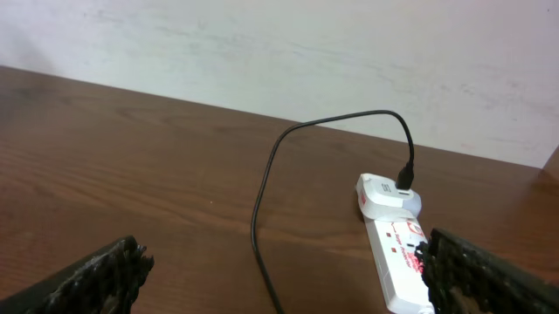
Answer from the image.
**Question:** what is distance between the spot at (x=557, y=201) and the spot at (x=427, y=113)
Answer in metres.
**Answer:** 0.274 metres

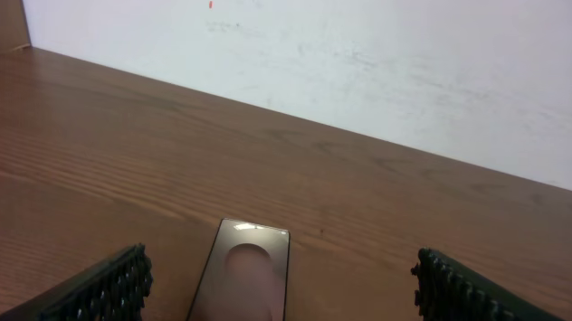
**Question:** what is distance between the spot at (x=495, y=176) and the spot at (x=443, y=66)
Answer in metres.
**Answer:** 0.271 metres

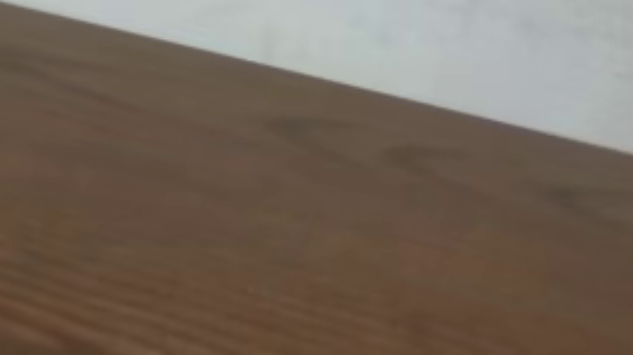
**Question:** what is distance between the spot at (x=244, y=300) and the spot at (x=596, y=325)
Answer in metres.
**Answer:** 0.197 metres

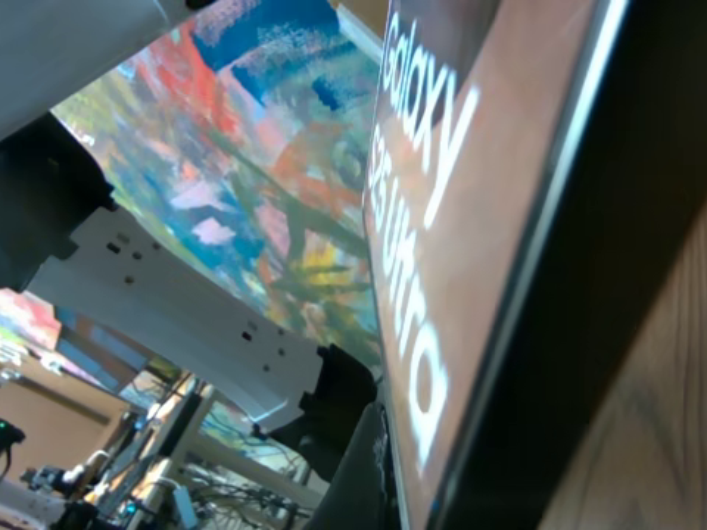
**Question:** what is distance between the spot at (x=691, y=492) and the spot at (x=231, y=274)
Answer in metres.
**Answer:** 1.374 metres

